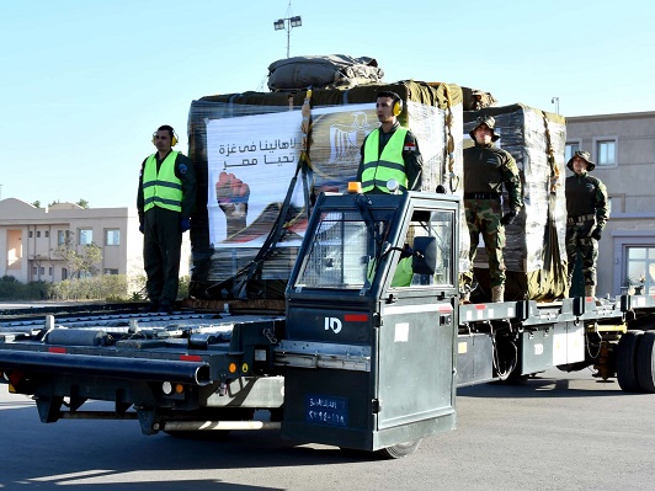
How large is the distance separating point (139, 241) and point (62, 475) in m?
66.4

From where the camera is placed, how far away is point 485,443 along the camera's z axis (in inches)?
376

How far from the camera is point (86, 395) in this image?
23.7 feet

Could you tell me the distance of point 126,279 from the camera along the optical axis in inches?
2237

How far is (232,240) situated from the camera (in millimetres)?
9838

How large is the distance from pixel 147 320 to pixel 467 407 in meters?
4.68

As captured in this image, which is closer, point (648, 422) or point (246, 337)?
point (246, 337)

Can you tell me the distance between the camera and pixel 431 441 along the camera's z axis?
958 centimetres

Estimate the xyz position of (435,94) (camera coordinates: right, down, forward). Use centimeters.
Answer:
(104, -146, 970)

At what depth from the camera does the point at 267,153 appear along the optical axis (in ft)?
31.7

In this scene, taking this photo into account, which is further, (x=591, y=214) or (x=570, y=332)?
(x=591, y=214)

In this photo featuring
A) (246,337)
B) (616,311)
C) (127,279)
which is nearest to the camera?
(246,337)

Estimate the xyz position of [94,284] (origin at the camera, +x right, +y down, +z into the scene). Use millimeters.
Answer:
(-13037, 2203, 55470)

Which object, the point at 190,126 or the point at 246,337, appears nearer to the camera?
the point at 246,337

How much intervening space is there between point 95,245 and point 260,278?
61.8 m

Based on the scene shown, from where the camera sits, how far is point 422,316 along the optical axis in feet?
24.3

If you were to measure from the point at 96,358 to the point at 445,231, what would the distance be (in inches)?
111

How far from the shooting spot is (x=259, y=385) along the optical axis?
7.26 m

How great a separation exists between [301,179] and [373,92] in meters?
1.06

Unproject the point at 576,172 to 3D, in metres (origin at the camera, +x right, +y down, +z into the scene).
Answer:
(3.45, -1.01, 13.99)

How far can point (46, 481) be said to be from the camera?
7.64m

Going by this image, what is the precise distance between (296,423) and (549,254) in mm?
5785

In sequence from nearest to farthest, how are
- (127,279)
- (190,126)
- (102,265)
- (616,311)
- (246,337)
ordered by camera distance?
1. (246,337)
2. (190,126)
3. (616,311)
4. (127,279)
5. (102,265)
